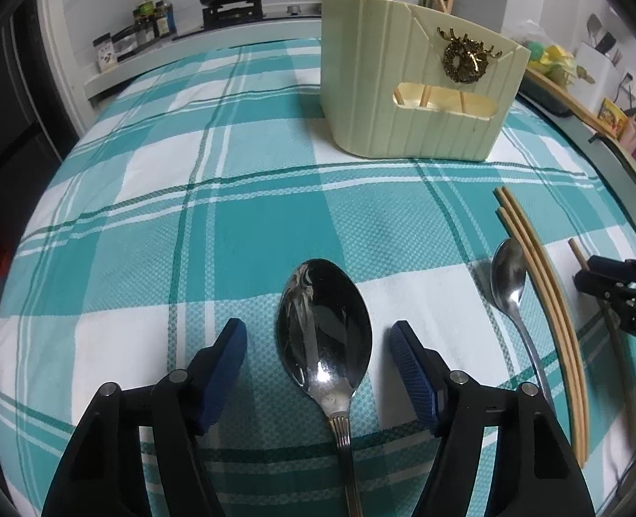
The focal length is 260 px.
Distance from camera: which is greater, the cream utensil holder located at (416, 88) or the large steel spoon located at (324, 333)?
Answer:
cream utensil holder
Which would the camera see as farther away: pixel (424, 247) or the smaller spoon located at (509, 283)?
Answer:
pixel (424, 247)
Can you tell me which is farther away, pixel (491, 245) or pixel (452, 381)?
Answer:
pixel (491, 245)
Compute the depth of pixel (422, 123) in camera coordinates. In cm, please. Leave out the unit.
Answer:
16.3
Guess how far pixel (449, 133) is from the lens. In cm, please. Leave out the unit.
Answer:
17.2
